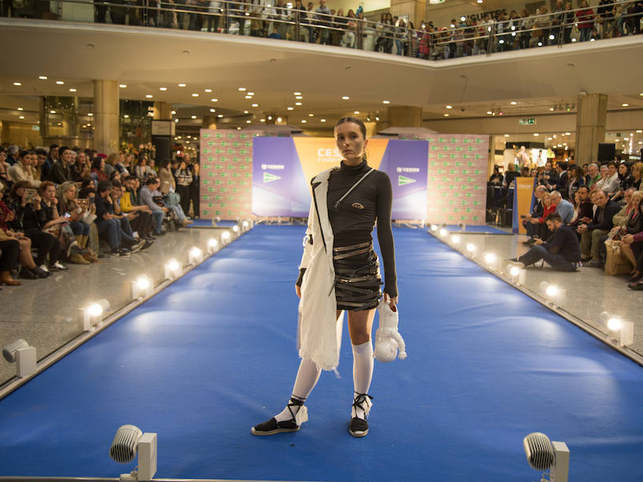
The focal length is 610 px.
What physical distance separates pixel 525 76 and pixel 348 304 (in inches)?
636

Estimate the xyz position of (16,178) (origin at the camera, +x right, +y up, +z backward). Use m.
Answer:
(-4.32, 0.88, -8.67)

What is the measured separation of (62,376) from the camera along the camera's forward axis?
3.80m

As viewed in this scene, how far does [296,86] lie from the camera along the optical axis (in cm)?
1845

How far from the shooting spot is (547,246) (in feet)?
27.8

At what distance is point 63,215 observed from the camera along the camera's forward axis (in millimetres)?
7895

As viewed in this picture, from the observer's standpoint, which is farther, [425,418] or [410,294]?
[410,294]

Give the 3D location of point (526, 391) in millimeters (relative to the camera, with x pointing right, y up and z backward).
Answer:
(1249, -920, -3700)

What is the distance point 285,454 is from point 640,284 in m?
5.95

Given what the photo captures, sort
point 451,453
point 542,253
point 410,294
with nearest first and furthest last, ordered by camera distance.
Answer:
point 451,453
point 410,294
point 542,253

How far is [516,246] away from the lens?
11267mm

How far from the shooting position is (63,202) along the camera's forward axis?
26.2 feet

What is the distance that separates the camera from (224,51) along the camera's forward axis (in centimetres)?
1562

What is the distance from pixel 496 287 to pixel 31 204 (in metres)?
5.52

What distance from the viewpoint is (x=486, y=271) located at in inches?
326

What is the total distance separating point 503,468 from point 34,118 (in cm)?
3288

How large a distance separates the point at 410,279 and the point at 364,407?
460 centimetres

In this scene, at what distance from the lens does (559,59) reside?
15.8m

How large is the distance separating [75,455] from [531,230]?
33.6 feet

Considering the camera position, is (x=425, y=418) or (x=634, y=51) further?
(x=634, y=51)

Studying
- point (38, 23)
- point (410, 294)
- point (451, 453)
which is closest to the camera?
point (451, 453)

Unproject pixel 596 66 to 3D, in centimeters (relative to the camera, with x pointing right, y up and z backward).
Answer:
(710, 451, -1561)
